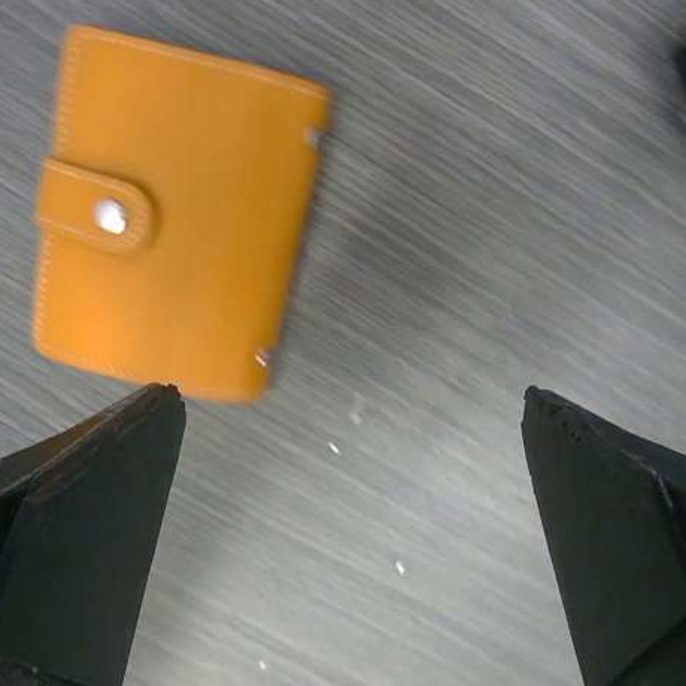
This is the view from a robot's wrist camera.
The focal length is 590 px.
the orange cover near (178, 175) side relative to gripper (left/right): Left.
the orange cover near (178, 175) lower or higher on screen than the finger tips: Higher.
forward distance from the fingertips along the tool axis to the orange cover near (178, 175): 7.1 centimeters.
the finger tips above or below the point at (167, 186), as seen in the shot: Below.
